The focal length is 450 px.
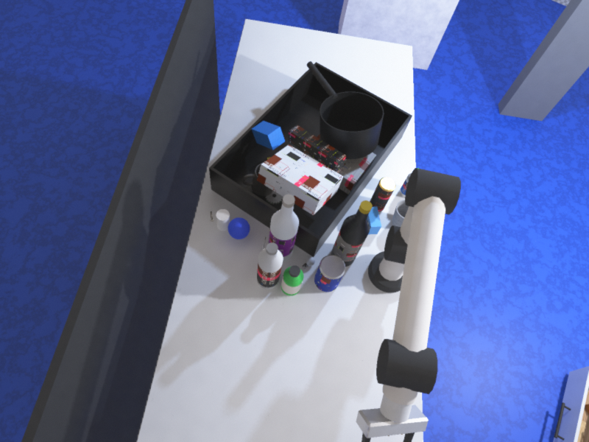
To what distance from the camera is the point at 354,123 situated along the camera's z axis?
154.0cm

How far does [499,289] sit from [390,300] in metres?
1.031

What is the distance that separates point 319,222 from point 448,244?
40.24 inches

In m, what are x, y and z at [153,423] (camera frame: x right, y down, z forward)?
(-0.349, 0.502, 1.110)

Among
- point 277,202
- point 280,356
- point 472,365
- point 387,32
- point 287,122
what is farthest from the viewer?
point 387,32

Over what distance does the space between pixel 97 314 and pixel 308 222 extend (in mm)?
664

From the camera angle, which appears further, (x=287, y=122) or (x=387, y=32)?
(x=387, y=32)

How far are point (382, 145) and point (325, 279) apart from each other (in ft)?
2.022

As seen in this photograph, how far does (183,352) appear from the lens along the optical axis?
1.200 meters

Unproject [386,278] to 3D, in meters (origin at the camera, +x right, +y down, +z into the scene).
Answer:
(0.272, 0.168, 1.321)

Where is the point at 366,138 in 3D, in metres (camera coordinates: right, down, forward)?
(0.220, -0.254, 1.377)

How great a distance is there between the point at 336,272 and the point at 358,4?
182.2cm

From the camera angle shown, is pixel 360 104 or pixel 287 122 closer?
pixel 360 104

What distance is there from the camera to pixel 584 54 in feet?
7.394

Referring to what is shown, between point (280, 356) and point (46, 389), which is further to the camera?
point (280, 356)

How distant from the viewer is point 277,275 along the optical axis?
1237 mm

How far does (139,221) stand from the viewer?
1294 mm

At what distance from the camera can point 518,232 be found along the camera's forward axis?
7.460ft

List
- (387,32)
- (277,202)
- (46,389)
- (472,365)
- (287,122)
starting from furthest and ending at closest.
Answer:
(387,32)
(472,365)
(287,122)
(277,202)
(46,389)

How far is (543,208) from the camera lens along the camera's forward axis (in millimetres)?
2365

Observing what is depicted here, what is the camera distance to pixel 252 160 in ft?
5.004

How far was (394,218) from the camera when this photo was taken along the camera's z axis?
1.428m

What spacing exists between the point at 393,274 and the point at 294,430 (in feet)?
1.629
